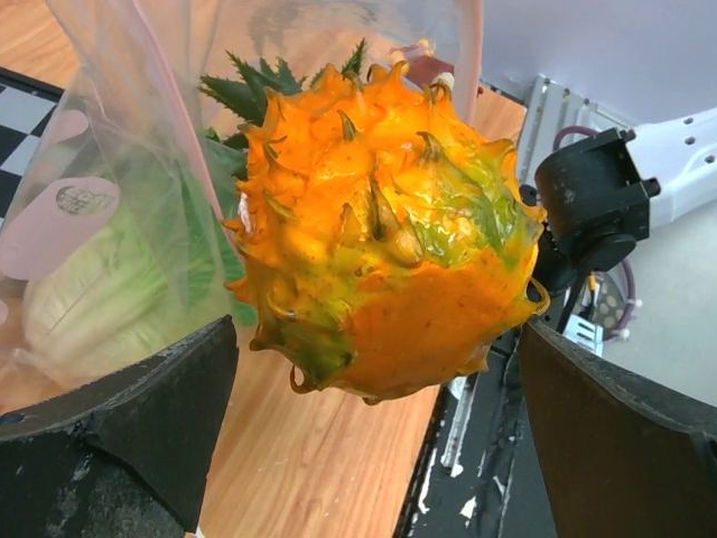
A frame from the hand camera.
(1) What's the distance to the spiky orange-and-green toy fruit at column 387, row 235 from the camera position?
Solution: 4.3 inches or so.
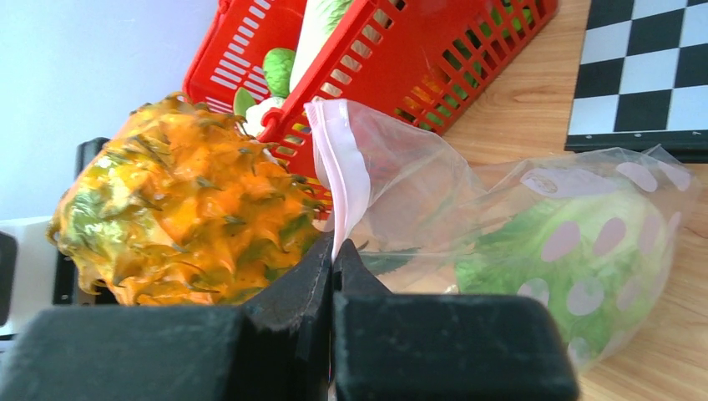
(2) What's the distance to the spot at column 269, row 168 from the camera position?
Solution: 5.3 inches or so.
